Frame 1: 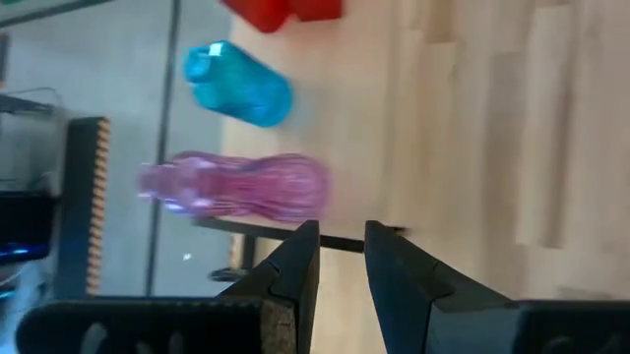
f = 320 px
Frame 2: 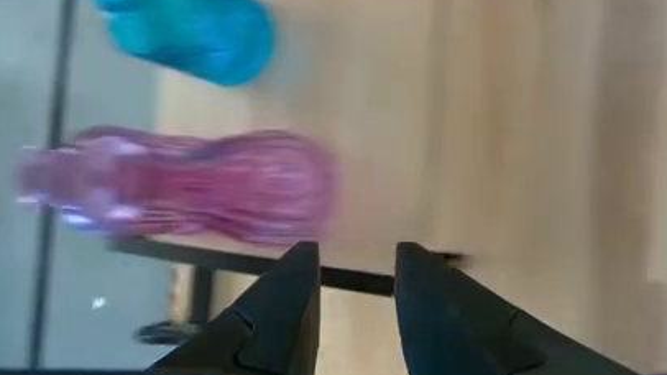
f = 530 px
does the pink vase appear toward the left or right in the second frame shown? left
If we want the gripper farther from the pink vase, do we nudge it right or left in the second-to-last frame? right
